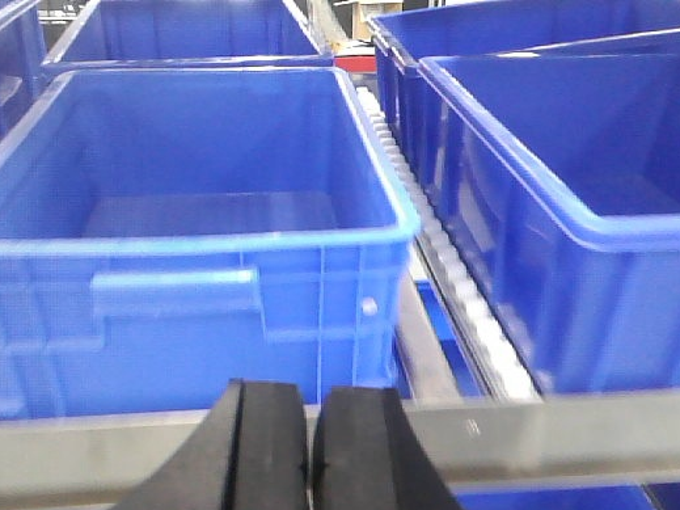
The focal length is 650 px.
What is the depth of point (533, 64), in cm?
81.2
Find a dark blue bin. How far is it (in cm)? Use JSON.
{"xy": [117, 33], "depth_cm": 123.0}
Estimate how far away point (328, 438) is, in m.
0.103
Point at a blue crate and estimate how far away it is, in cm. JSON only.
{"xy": [122, 210], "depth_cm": 79.0}
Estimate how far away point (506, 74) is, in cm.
82.1
